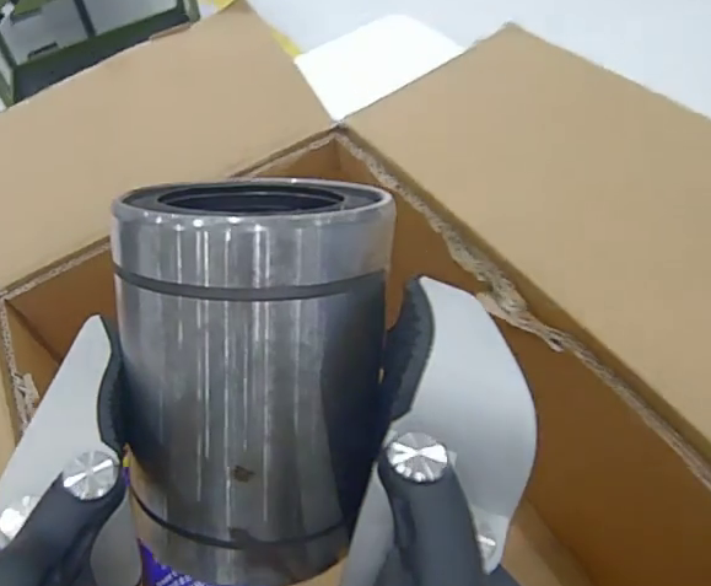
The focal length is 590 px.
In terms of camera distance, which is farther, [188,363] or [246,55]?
[246,55]

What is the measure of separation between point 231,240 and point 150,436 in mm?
40

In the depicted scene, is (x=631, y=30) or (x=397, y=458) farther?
(x=631, y=30)

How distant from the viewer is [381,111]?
355 millimetres

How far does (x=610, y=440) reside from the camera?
0.25 m

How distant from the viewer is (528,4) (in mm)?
2057

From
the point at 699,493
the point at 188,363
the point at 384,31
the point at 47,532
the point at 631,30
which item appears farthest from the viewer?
the point at 631,30

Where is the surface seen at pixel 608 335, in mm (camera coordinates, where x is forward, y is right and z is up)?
(246, 96, -18)

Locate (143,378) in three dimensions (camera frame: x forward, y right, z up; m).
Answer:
(0.098, -0.038, -0.015)

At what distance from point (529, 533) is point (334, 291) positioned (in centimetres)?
30.0

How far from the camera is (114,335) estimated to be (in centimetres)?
11.0

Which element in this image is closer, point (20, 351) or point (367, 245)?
point (367, 245)

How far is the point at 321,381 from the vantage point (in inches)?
3.87

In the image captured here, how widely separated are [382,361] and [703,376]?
0.556 feet

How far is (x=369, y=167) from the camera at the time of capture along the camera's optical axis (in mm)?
339

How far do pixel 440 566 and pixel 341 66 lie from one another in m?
0.67

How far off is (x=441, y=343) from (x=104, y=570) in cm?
6.4

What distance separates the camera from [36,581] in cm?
6.5

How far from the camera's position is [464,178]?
31.0 cm

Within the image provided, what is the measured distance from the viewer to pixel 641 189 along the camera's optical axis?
0.942 ft

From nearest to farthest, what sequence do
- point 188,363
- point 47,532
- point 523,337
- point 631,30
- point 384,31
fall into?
1. point 47,532
2. point 188,363
3. point 523,337
4. point 384,31
5. point 631,30

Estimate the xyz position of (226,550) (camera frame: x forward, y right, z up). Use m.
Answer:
(0.100, -0.023, -0.046)

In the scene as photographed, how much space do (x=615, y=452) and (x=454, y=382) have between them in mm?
189
